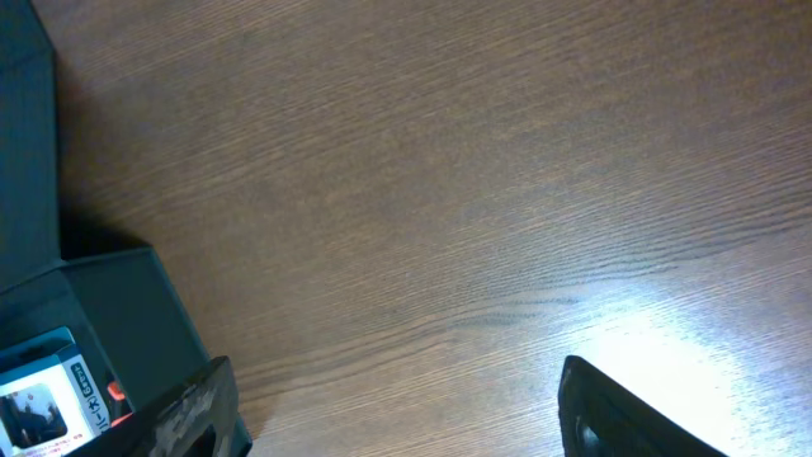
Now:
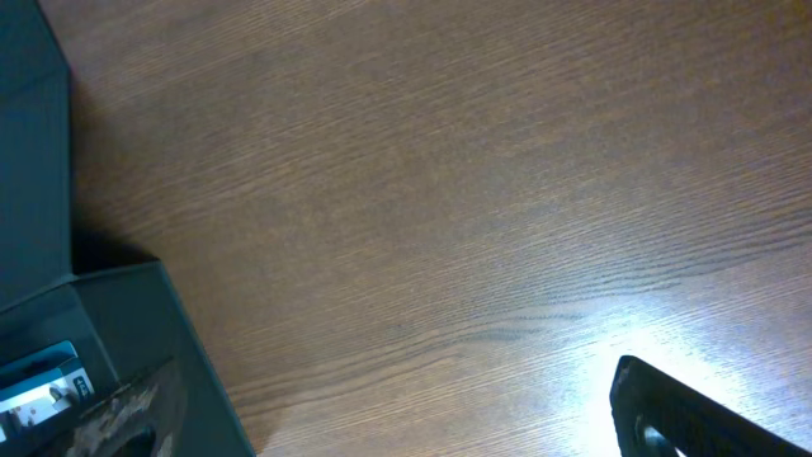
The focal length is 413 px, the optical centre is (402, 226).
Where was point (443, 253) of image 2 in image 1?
[439, 237]
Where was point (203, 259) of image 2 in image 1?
[196, 245]
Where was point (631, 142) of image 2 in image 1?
[629, 124]
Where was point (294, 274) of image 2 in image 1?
[289, 260]
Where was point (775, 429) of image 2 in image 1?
[767, 412]
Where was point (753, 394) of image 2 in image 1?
[747, 376]
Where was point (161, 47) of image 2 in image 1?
[149, 27]
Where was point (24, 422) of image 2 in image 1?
[21, 407]
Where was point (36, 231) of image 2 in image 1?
[23, 216]
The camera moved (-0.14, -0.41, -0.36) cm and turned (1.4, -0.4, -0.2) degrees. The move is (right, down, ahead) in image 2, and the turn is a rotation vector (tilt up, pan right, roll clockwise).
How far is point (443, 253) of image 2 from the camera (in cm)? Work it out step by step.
Match in image 1: (439, 237)
Lens distortion: small
Corrected for the turn = (439, 237) rotated by (-1.4, 0.4, 0.2) degrees = (442, 247)
Shift in y = 247 − 253 = -6 px, too small to triangulate
Depth ≈ 31.5 cm
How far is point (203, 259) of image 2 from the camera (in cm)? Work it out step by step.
Match in image 1: (196, 245)
Lens distortion: small
Corrected for the turn = (196, 245) rotated by (-1.4, 0.4, 0.2) degrees = (199, 254)
Shift in y = 254 − 259 = -5 px, too small to triangulate
Depth ≈ 32.5 cm
